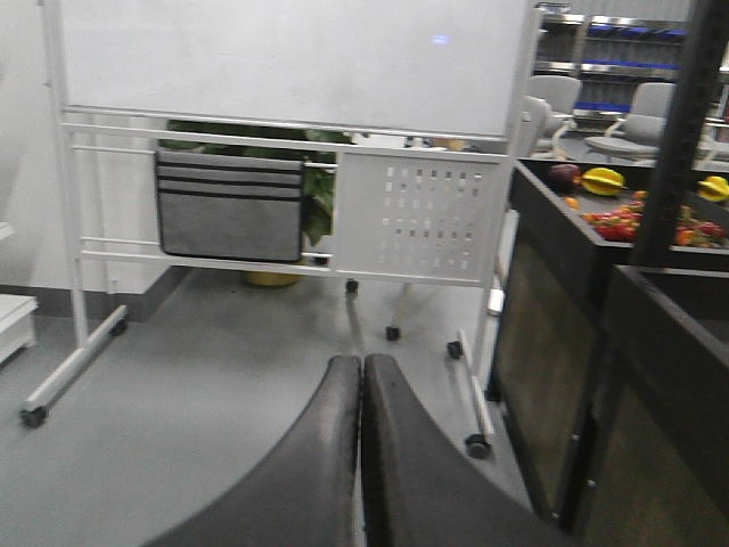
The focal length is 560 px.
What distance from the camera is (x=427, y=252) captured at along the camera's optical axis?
5.305 ft

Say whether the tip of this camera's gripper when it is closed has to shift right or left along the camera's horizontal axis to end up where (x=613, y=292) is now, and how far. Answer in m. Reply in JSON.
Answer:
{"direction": "right", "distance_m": 0.378}

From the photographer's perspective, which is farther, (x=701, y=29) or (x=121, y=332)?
(x=121, y=332)

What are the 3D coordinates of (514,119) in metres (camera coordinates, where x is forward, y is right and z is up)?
(1.462, 0.395, 0.356)

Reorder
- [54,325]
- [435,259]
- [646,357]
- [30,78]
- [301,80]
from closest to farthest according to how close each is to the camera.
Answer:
[646,357] < [301,80] < [435,259] < [30,78] < [54,325]

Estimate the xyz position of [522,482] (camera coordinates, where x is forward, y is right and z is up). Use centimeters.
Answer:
(144.5, 41.0, -57.7)

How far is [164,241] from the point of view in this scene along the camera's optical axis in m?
1.608

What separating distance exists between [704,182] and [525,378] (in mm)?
744

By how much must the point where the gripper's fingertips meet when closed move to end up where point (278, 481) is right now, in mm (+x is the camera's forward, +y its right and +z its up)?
(-48, -11, 1)

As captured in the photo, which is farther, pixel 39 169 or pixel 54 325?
pixel 54 325

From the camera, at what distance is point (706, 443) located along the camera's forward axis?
1.990ft

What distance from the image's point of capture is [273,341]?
1953 mm

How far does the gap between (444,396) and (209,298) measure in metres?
1.000

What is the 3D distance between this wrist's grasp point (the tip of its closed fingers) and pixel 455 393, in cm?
175.7

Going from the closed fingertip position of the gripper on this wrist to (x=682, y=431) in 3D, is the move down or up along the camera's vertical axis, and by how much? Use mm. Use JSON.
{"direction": "down", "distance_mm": 191}

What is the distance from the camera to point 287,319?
2.091 meters

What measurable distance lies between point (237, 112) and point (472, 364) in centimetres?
102.6

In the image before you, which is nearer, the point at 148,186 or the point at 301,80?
the point at 301,80

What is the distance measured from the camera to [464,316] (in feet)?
7.708

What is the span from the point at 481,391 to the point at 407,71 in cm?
93.8

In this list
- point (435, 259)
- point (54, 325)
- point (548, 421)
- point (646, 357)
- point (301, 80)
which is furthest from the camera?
point (54, 325)

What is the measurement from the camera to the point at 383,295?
2.393 metres

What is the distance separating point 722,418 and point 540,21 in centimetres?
109.8

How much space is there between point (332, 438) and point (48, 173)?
85.52 inches

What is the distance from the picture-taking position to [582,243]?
3.290 ft

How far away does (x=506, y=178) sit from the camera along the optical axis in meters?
1.516

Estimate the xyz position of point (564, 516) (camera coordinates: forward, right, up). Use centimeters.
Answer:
(112.1, 40.1, -51.4)
